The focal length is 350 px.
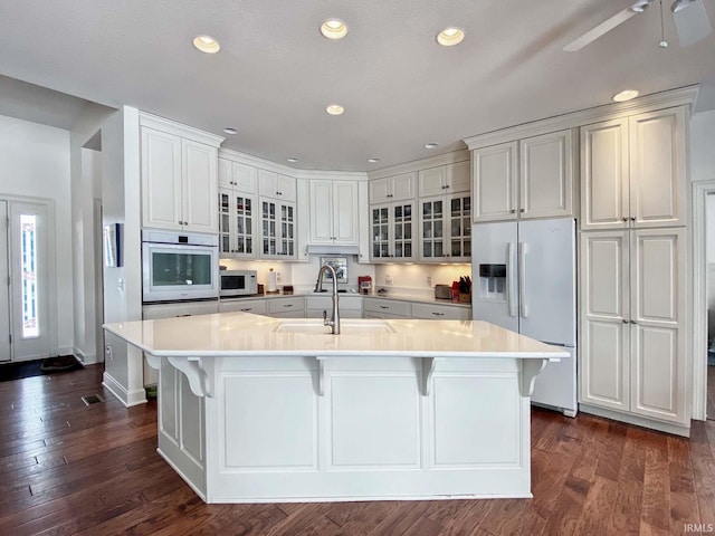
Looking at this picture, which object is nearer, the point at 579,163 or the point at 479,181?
the point at 579,163

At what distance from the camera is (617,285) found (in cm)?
287

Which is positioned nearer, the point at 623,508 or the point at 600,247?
the point at 623,508

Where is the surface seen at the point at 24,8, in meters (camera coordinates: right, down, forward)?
(-1.72, -1.34, 1.81)

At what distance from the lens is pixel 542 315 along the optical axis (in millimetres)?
3143

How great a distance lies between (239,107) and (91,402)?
2.97 meters

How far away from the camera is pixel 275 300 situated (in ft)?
14.5

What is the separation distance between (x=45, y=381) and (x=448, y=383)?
4333 millimetres

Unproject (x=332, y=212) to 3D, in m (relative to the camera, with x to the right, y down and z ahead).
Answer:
(-0.35, -0.78, 4.95)

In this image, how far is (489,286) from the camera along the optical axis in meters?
3.51

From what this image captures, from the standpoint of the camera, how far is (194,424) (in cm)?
196

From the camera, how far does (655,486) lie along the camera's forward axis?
6.66 feet

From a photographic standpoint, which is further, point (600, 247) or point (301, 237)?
point (301, 237)

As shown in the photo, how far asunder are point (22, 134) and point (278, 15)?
14.8 ft

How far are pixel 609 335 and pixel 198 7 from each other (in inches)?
143

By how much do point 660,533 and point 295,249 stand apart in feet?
13.9

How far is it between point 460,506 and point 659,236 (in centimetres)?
247

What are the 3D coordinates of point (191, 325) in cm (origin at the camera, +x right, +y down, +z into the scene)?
(-104, 36, 221)

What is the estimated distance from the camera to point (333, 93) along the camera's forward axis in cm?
270

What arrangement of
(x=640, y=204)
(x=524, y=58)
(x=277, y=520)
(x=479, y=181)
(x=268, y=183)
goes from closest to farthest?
(x=277, y=520) → (x=524, y=58) → (x=640, y=204) → (x=479, y=181) → (x=268, y=183)

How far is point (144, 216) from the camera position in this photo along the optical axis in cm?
312

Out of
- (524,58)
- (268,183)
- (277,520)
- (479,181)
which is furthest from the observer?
(268,183)

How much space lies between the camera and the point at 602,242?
9.61 feet
